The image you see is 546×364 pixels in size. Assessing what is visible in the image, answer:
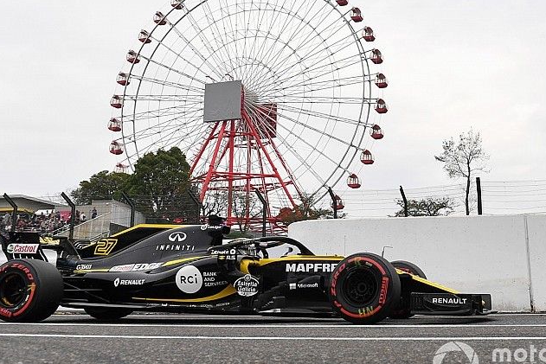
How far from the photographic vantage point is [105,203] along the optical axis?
21.3 m

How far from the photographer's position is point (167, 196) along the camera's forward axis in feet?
38.2

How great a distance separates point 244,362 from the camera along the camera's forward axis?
9.42 ft

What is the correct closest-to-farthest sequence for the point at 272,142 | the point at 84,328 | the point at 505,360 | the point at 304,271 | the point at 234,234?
1. the point at 505,360
2. the point at 84,328
3. the point at 304,271
4. the point at 234,234
5. the point at 272,142

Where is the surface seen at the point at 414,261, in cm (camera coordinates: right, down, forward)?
(189, 106, 874)

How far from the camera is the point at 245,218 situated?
18257 mm

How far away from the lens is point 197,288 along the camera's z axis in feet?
21.6

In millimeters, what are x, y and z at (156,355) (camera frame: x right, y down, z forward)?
(-544, 810, 3109)

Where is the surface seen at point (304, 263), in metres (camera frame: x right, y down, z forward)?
(0.30, 0.79, 6.39)

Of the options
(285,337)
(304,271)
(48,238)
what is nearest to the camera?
(285,337)

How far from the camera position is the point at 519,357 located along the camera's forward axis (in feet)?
9.75

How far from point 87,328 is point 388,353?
3.01 meters

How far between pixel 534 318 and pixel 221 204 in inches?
666

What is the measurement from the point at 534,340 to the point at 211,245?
419 cm

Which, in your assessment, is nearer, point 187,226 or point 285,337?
point 285,337

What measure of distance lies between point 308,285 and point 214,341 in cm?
244

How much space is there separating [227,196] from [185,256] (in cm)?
1956

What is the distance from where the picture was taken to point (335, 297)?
580cm

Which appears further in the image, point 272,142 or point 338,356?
point 272,142

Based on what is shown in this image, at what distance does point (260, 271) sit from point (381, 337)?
8.67ft

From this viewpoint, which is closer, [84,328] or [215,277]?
[84,328]

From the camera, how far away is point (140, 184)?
137ft

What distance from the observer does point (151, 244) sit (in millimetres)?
7339
